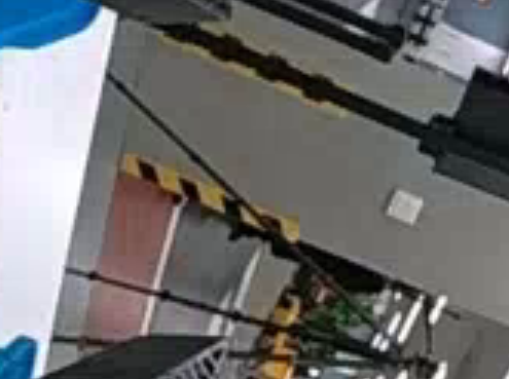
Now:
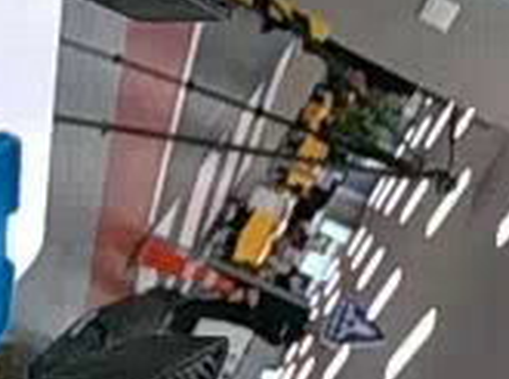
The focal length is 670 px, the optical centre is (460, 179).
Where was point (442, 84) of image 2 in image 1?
[414, 274]
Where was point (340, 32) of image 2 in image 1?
[308, 234]
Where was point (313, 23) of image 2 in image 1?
[283, 225]
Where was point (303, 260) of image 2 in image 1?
out of view
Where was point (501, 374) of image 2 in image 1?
out of view
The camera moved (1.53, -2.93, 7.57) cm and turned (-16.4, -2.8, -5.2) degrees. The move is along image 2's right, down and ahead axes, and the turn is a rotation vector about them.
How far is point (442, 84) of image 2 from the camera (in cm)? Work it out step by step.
In image 1: (414, 274)
Lens distortion: small
Corrected for the turn = (414, 274) rotated by (16.4, 2.8, 5.2) degrees = (447, 78)
Disparity in y = 78 − 84 = -6 px, too small to triangulate
Depth ≈ 281.4 cm
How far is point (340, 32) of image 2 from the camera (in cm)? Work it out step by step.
In image 1: (308, 234)
Lens distortion: small
Corrected for the turn = (308, 234) rotated by (16.4, 2.8, 5.2) degrees = (344, 28)
Disparity in x = 344 − 340 = 4 px, too small to triangulate
Depth ≈ 274.2 cm
